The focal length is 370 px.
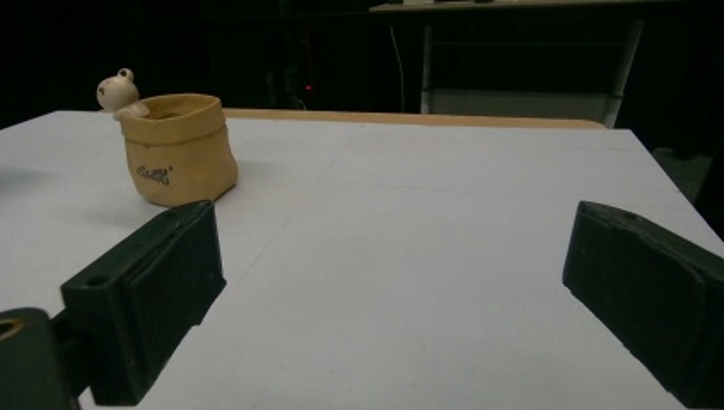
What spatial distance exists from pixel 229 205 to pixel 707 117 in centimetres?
191.7

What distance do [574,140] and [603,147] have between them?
1.07 inches

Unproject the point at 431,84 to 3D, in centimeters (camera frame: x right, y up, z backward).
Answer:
(32.1, 55.0, -169.8)

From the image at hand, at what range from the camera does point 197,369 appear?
176mm

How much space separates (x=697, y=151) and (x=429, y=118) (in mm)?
1660

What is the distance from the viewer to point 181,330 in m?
0.079

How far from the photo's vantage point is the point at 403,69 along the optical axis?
5.436ft

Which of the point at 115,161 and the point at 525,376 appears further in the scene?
the point at 115,161

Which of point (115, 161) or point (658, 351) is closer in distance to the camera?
point (658, 351)

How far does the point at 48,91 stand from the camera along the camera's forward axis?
121.2 cm

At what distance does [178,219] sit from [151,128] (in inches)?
8.78

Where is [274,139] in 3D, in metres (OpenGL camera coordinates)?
(-0.101, 0.076, -0.431)

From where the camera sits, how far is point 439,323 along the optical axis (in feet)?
0.629

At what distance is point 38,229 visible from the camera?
29.1cm

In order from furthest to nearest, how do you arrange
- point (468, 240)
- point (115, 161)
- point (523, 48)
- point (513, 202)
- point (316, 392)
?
1. point (523, 48)
2. point (115, 161)
3. point (513, 202)
4. point (468, 240)
5. point (316, 392)

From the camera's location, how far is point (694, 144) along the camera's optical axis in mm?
1525

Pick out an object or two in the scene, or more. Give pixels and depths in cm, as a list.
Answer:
- pot [178, 149]: 27.5 cm

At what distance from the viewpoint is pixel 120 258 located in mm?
66
